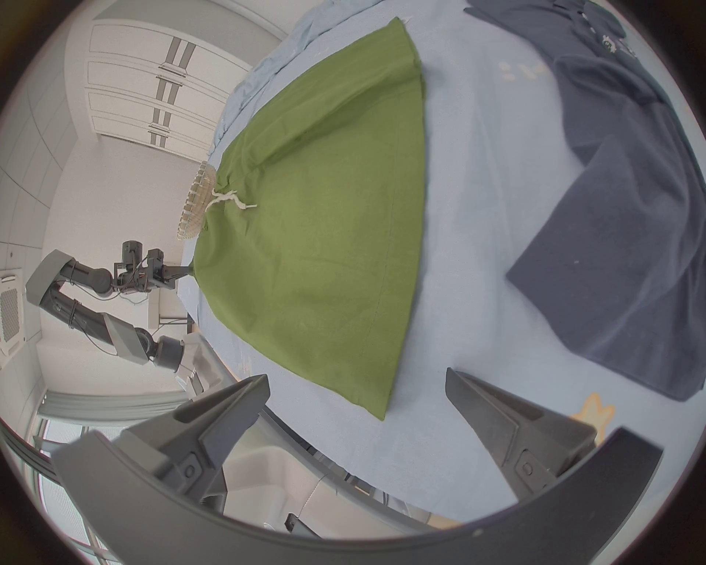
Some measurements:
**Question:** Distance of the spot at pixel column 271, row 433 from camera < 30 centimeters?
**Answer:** yes

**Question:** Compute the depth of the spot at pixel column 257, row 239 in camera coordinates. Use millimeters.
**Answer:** about 221 millimeters

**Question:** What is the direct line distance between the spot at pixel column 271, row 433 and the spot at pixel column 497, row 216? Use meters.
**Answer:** about 0.292 meters

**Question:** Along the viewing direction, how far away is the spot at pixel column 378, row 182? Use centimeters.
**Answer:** about 12.7 centimeters

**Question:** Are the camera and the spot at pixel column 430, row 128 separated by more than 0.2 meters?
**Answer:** no

